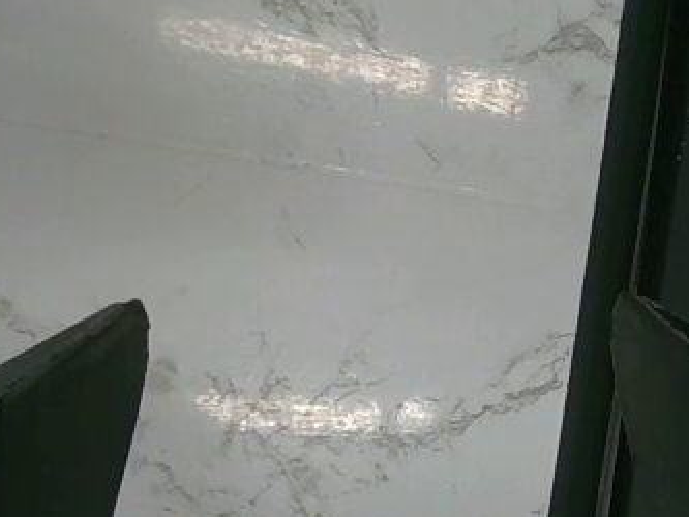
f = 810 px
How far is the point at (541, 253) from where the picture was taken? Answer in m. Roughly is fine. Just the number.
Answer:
0.33
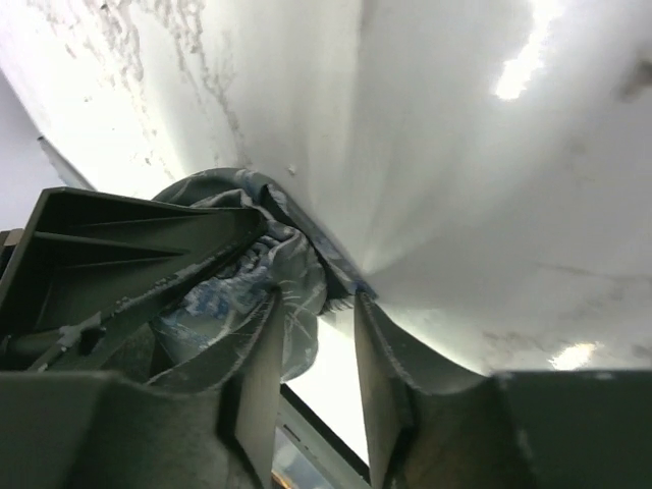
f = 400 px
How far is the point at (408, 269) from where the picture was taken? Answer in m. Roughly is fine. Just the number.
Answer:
0.12
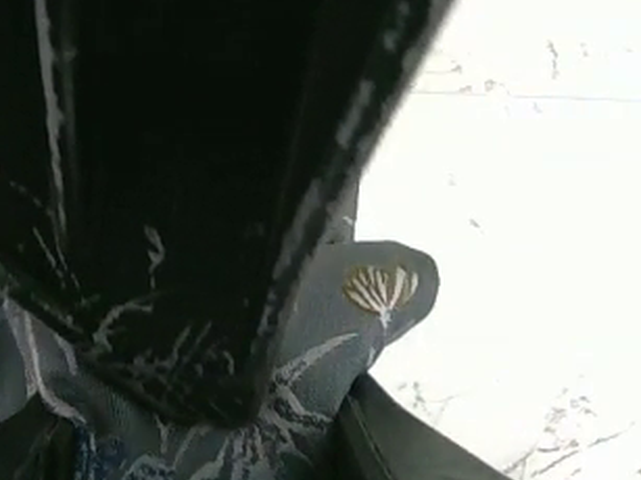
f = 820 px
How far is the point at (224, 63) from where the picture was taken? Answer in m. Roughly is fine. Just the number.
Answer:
0.06
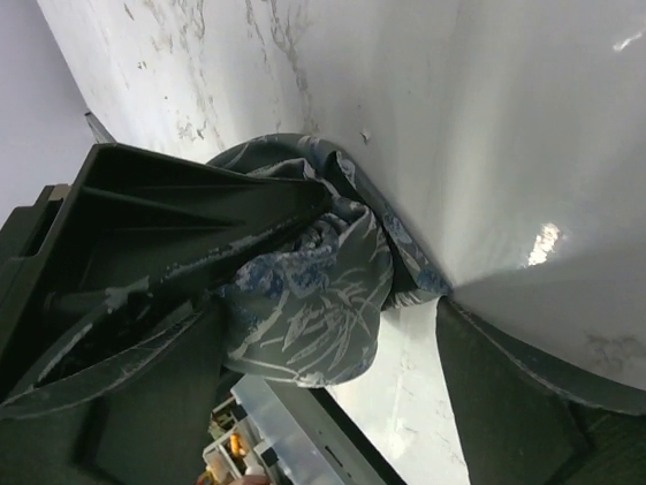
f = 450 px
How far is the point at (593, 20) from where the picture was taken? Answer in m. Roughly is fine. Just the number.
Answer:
0.07
